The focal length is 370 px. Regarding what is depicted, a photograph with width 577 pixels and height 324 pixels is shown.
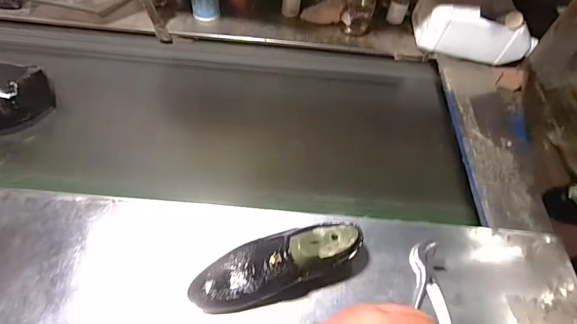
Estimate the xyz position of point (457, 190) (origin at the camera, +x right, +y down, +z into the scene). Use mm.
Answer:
(347, 58, 755)

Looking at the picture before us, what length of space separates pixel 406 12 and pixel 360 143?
45.9 centimetres

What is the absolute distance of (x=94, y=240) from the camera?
60.7 centimetres

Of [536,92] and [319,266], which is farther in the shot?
[536,92]

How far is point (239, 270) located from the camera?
1.809 ft

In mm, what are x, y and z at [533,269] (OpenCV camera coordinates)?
(425, 186, 643)

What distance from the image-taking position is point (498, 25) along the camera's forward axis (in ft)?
2.83

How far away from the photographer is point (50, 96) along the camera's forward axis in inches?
31.29

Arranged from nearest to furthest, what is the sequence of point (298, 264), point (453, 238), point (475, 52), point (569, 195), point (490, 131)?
point (298, 264) → point (453, 238) → point (569, 195) → point (490, 131) → point (475, 52)

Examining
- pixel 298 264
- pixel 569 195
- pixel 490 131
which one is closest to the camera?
pixel 298 264

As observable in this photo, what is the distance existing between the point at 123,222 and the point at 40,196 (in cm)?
15.5

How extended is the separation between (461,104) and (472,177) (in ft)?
0.66

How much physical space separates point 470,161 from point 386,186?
0.18 meters

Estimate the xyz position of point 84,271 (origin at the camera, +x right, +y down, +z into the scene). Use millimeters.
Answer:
(-319, 171, 584)

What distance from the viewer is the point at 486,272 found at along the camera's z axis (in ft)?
2.06

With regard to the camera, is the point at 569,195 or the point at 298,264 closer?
the point at 298,264

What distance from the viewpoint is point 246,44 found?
0.95m

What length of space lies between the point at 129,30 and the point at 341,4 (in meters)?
0.55

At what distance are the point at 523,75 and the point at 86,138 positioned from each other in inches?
41.82

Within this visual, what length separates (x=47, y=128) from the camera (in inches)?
30.66

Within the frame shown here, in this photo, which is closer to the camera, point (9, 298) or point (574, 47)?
point (9, 298)

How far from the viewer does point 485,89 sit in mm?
908

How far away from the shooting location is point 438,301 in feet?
1.97
